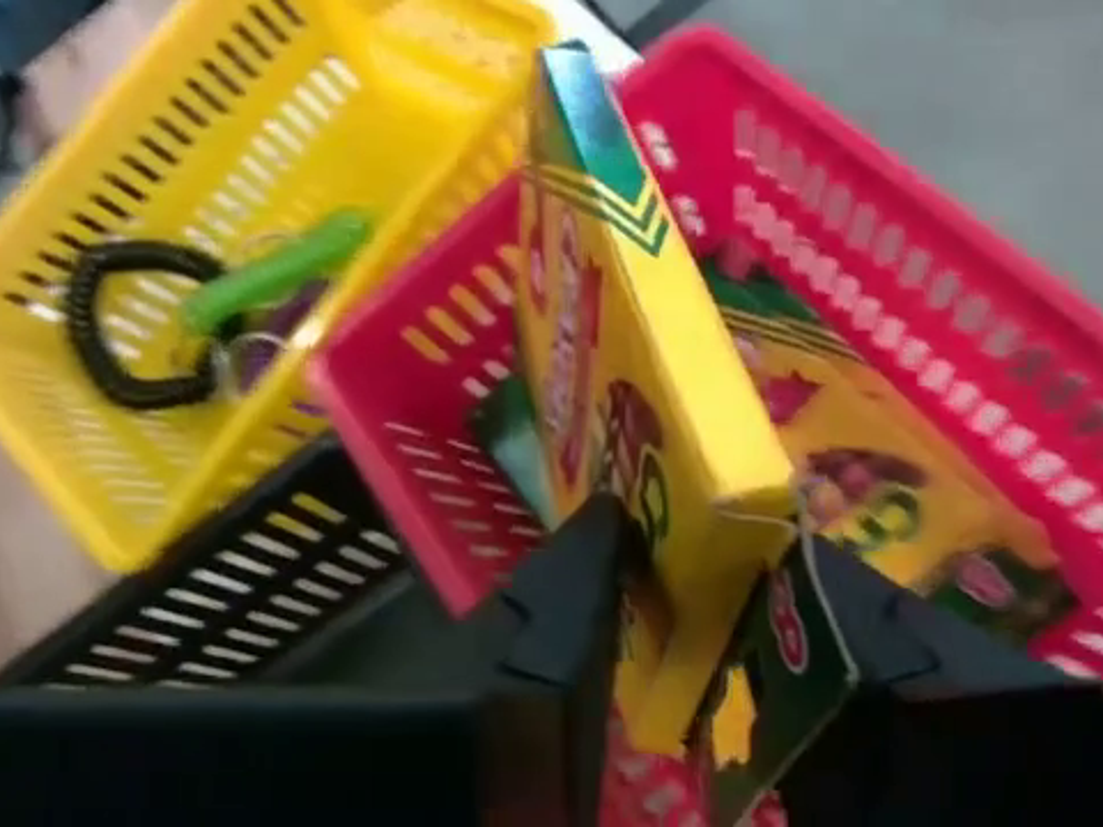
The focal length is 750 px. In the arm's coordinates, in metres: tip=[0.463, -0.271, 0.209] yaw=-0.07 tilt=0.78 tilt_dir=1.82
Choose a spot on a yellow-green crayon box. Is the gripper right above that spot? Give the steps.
Yellow-green crayon box: pixel (633, 393)
Going straight down, the gripper lands at: (689, 536)
Error right in the picture ≈ -0.001 m
Error up in the picture ≈ 0.013 m
Picture right, in the arm's axes = (cos(yaw), sin(yaw)) = (cos(-0.07), sin(-0.07)) = (0.998, -0.070)
Picture up, in the arm's axes = (-sin(yaw), cos(yaw)) = (0.070, 0.998)
Move = error right · picture right + error up · picture up = -0.001 · (0.998, -0.070) + 0.013 · (0.070, 0.998) = (0.000, 0.013) m
Target = tip + move = (0.463, -0.271) + (0.000, 0.013) = (0.463, -0.258) m
Distance to move = √(0.000² + 0.013²) = 0.013 m
Lined up (within 0.02 m)? 0.013 < 0.02, so yes
